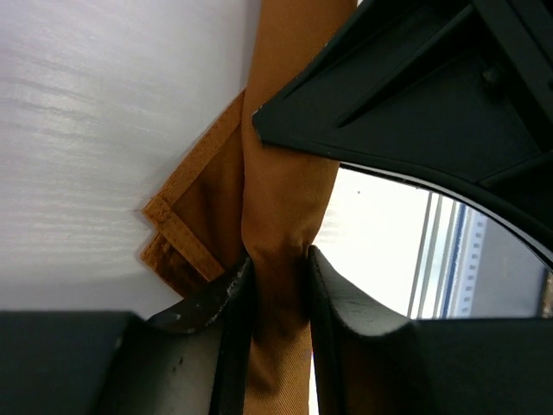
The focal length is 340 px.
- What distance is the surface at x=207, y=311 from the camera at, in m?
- 0.081 m.
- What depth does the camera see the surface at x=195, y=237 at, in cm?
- 12.9 cm.
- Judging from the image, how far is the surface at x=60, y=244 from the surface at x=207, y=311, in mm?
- 55 mm.
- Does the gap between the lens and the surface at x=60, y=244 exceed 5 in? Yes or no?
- No.
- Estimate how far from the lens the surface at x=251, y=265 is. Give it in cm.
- 12.4 cm.
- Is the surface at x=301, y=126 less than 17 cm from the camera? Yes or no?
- Yes.
